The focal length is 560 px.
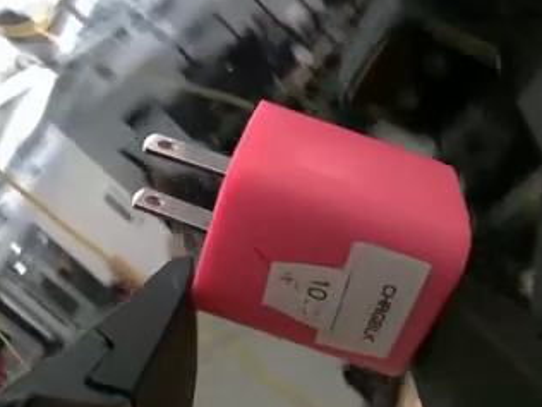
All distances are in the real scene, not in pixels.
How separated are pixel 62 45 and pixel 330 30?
7.884 ft

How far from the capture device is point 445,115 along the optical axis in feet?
0.68

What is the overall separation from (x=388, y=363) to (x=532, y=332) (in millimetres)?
26

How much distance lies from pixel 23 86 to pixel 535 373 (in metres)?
4.12

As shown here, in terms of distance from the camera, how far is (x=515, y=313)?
0.08 meters

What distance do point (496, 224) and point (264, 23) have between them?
490.8cm

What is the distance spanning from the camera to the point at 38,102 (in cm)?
375.5

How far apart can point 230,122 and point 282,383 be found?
2382 millimetres

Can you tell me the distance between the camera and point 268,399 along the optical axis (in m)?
2.77

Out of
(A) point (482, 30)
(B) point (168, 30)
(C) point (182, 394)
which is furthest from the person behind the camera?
(B) point (168, 30)

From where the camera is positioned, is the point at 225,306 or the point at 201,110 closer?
the point at 225,306

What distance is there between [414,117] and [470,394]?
146mm

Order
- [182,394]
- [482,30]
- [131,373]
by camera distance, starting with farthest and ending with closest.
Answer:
[482,30] → [182,394] → [131,373]

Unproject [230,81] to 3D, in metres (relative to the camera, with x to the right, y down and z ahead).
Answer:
(-0.344, -1.022, 4.611)

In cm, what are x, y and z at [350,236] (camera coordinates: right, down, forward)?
(1.2, 0.5, 8.5)

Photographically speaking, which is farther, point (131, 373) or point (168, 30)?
point (168, 30)

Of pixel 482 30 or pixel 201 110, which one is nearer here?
pixel 482 30

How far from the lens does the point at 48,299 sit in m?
3.19

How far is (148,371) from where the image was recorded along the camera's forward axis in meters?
0.07

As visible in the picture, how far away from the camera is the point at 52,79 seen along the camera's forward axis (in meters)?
3.87

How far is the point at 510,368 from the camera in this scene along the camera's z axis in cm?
6.8

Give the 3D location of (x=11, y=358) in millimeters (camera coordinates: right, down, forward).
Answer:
(-1335, 791, 2812)

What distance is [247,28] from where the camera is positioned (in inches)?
187.10
